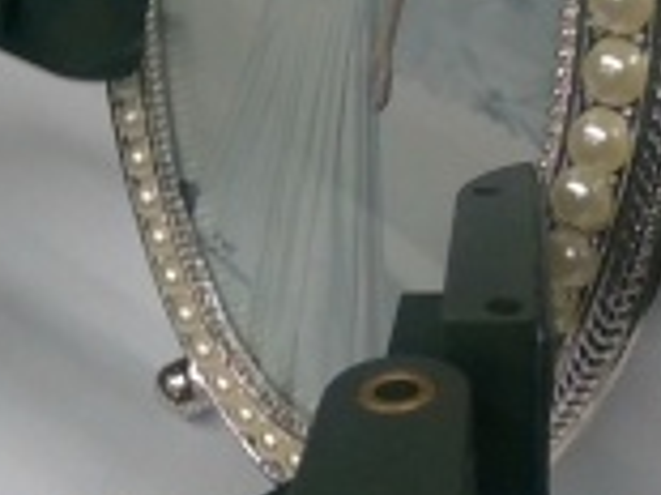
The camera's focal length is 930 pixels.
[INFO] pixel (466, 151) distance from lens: 4.5 inches
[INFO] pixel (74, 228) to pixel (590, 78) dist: 7.4 inches
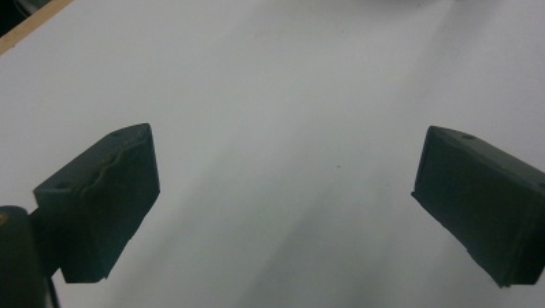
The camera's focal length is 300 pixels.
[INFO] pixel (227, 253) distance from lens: 5.5 inches
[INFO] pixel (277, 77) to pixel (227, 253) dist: 4.4 inches
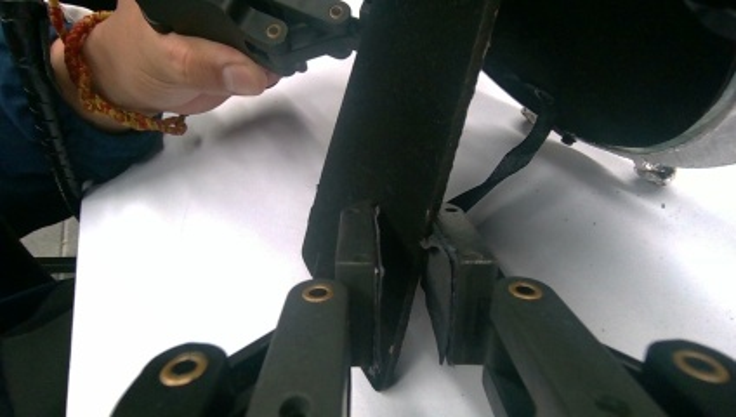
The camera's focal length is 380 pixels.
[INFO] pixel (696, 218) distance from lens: 5.2 inches
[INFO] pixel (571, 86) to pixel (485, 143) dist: 2.1 inches
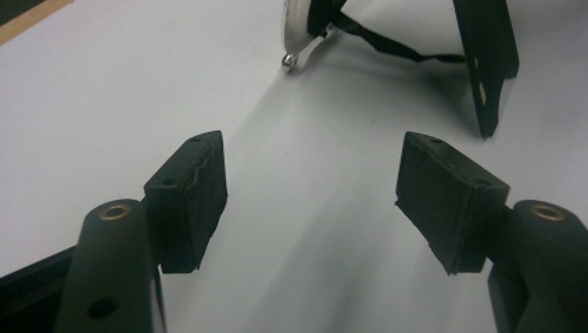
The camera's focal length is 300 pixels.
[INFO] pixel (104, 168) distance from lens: 6.9 inches
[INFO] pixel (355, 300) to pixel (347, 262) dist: 0.6 inches
